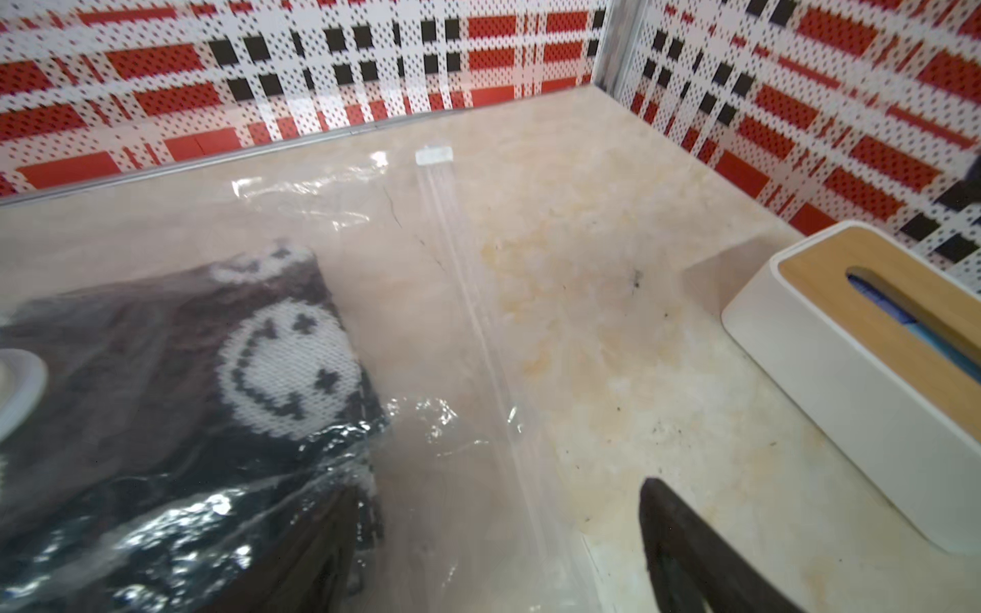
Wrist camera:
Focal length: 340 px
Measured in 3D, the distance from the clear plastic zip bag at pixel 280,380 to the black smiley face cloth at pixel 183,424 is 4 cm.
